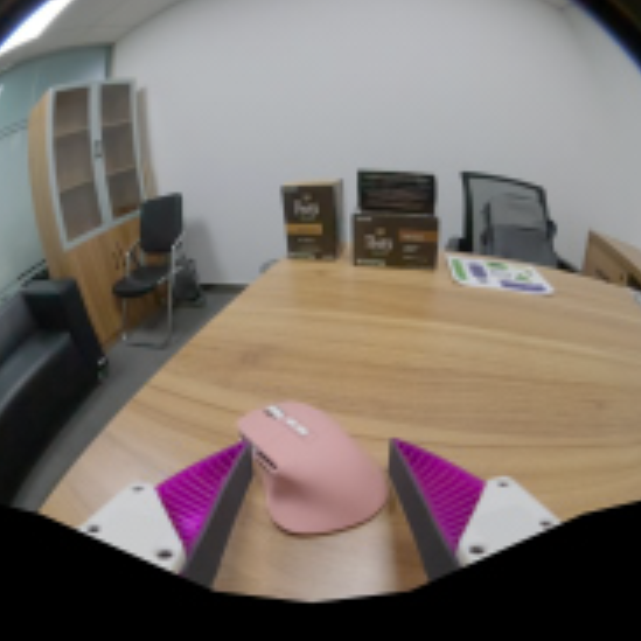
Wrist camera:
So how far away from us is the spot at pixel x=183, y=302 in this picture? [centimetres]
Approx. 225.8 cm.
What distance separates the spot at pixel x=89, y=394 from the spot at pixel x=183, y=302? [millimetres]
Approx. 1098 mm.
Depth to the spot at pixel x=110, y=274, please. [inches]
Approx. 67.4 in.
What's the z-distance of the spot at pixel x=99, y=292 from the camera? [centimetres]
Approx. 164.0 cm.
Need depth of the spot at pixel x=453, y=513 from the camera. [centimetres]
Approx. 7.8 cm.
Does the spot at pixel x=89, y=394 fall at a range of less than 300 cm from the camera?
Yes.
